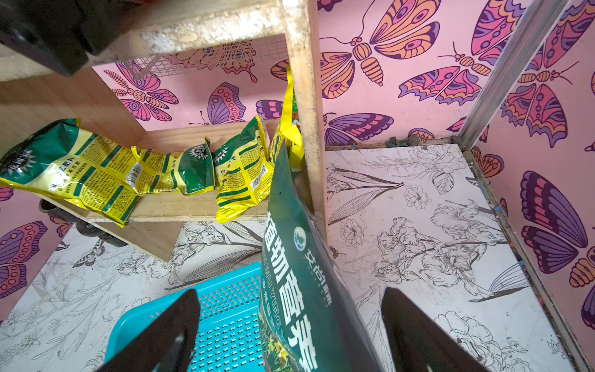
Left or right of the gripper: the teal soil bag at (x=315, y=336)?
[a] left [b] right
[b] right
Which way must you shift to be aligned with the barcode at (x=255, y=183): left or right?
[a] right [b] left
[b] left
In the wrist camera's image, what's the vertical gap between the teal soil bag at (x=315, y=336) and the gripper's pointing direction?
[a] down: 7.1 cm [b] up: 7.1 cm
[a] down: 7.1 cm
how far do I still have to push forward to be even with the barcode at (x=255, y=183)
[a] 18.6 cm [b] 40.8 cm
[a] 18.6 cm
Could you work out how far sideways the hand must move to line up with the yellow fertilizer bag at (x=69, y=164)?
[a] left: 30.3 cm [b] right: 30.3 cm
[a] left: 30.3 cm
